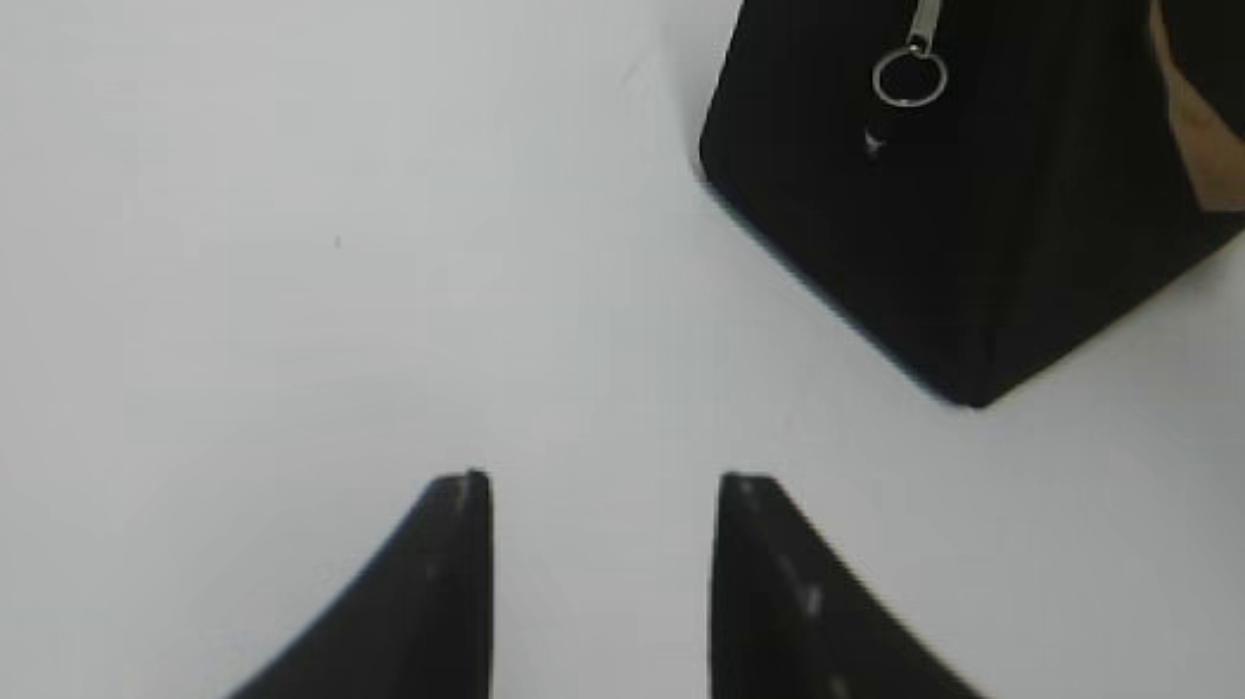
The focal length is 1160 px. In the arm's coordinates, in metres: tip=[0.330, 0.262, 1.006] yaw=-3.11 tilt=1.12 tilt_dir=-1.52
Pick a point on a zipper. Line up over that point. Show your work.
Zipper: at (921, 34)
Going straight down, the gripper lands: below the image
Gap right in the image ≈ 0.104 m
Gap up in the image ≈ 0.258 m
Image right, in the arm's axes = (cos(yaw), sin(yaw)) = (cos(-3.11), sin(-3.11)) = (-1.000, -0.032)
Image up, in the arm's axes = (-sin(yaw), cos(yaw)) = (0.032, -1.000)
Move = gap right × image right + gap up × image up = 0.104 × (-1.000, -0.032) + 0.258 × (0.032, -1.000) = (-0.096, -0.261) m
Target = tip + move = (0.330, 0.262) + (-0.096, -0.261) = (0.234, 0.001) m
Distance to move = √((-0.096)² + (-0.261)²) = 0.278 m
Lined up before moving (within 0.02 m)? 0.278 ≥ 0.02, so no
